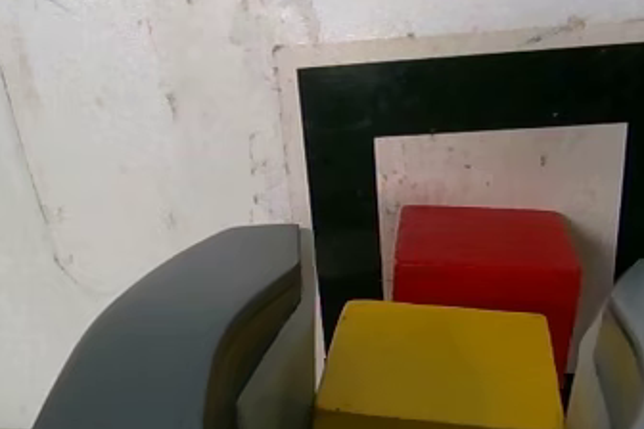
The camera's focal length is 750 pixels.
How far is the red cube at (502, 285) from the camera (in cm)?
15.8
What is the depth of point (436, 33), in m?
0.175
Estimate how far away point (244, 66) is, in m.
0.186
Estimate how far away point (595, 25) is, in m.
0.169
